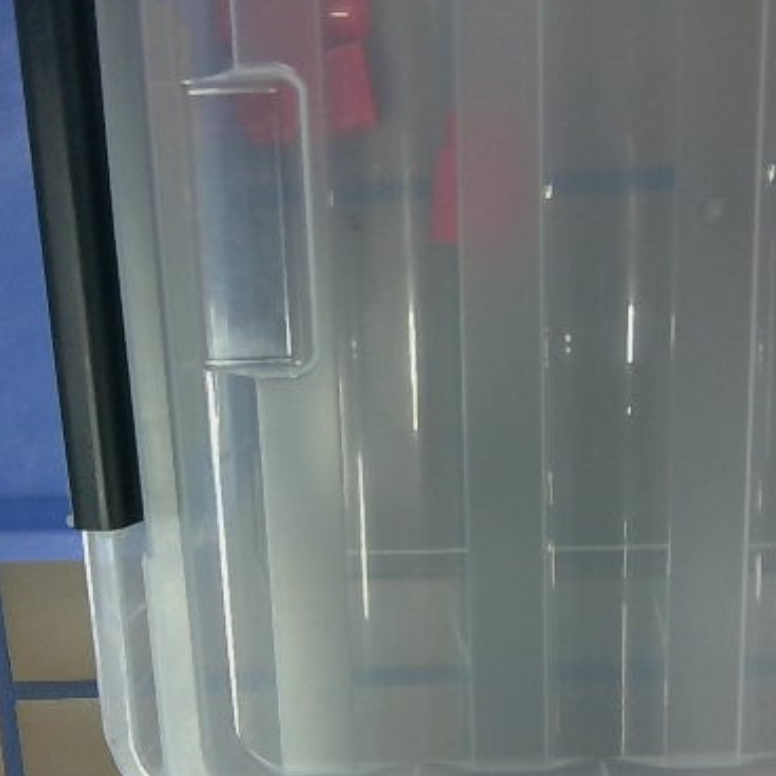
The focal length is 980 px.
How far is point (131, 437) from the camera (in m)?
0.266
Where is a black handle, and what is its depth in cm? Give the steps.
Pixel: (74, 264)
Endpoints: (43, 243), (112, 236)
Apparent span = √((112 − 43)² + (243 − 236)²) = 69 px
Physical span ≈ 1.8 cm
Distance = focal length × physical span ÷ apparent span = 980 × 1.8 ÷ 69 = 25.6 cm
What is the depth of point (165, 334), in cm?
26.5
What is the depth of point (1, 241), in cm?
42.7
